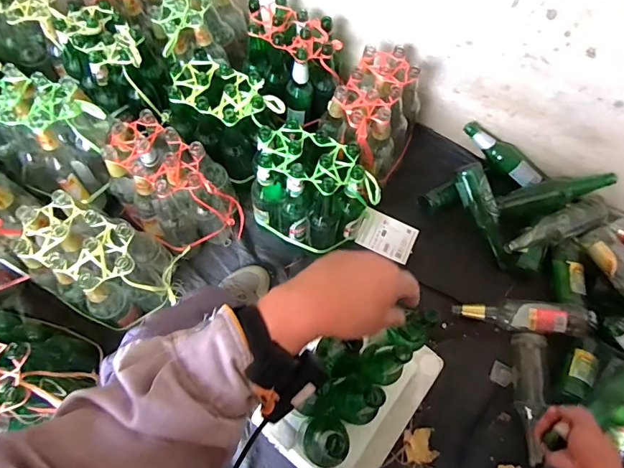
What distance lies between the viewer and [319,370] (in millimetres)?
383

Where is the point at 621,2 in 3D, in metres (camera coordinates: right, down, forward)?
(0.509, -0.382, 0.708)

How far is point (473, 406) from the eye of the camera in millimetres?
901

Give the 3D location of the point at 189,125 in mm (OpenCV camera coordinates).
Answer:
(-282, -249, 953)

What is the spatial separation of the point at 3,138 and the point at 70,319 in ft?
1.366

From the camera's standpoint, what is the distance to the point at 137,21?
41.68 inches

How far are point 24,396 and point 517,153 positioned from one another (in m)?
1.110

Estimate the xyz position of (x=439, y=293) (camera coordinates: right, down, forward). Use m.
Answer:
(0.304, 0.144, 1.021)

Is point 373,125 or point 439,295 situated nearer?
point 373,125

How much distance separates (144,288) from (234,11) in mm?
772

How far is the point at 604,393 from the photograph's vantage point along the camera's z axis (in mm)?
591

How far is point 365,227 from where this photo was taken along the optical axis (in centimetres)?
105.1

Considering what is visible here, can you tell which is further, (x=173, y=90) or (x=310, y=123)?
(x=310, y=123)

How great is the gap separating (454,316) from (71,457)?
2.761 feet

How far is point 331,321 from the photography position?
36.2 cm

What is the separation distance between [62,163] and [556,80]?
1029 millimetres

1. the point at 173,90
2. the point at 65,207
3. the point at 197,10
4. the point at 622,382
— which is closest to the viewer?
the point at 622,382

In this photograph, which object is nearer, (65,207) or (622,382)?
(622,382)

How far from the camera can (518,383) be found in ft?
3.007

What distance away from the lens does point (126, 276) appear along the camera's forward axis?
74.5 centimetres

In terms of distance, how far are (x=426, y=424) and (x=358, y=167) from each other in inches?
21.59

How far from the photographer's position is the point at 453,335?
3.168 ft

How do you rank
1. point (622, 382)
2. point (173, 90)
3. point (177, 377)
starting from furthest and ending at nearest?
point (173, 90) → point (622, 382) → point (177, 377)
